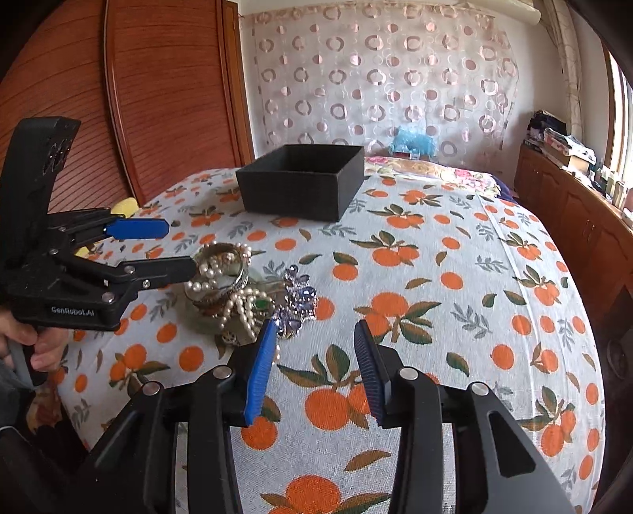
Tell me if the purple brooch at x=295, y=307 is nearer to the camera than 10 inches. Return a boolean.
True

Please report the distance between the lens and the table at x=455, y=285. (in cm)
18.1 centimetres.

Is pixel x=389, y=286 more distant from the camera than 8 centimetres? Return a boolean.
True

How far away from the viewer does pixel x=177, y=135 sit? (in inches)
33.9 inches.

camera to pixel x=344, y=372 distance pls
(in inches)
5.4 inches.

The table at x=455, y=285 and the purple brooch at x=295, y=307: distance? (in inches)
5.3 inches.

